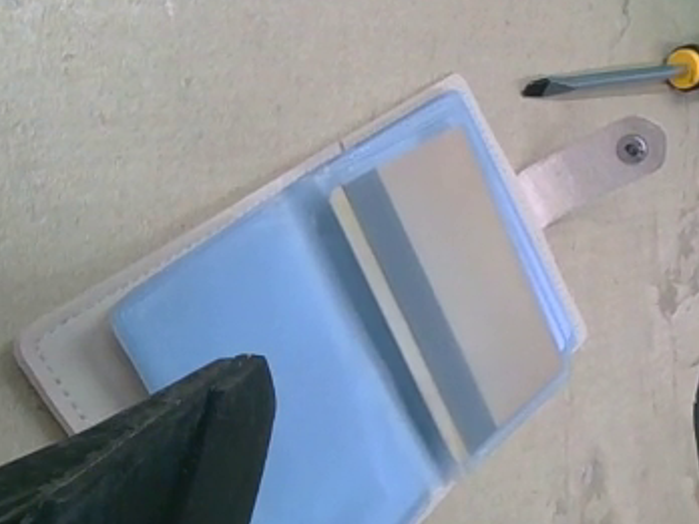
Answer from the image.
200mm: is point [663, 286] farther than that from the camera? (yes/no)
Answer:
yes
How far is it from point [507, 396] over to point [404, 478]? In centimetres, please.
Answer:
about 4.2cm
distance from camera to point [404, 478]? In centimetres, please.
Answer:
about 24.0cm
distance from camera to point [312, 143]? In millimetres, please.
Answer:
about 246mm
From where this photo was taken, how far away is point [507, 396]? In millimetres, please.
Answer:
about 259mm
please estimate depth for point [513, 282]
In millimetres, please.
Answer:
about 267mm
